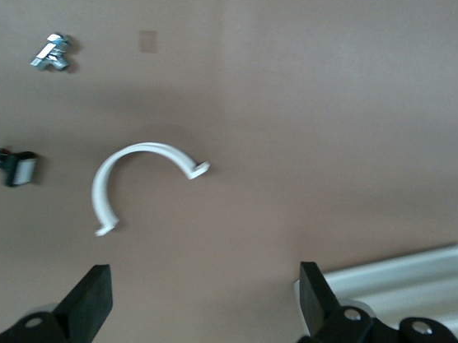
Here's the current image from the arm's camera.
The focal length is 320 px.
Compute the lateral displacement of the curved white strip from the center of the fingertips. Answer in a sentence.
My estimate is 17.5 centimeters to the left.
how far ahead of the gripper tips is the curved white strip along its axis
Tell me briefly.
31.2 centimeters along the approach axis.
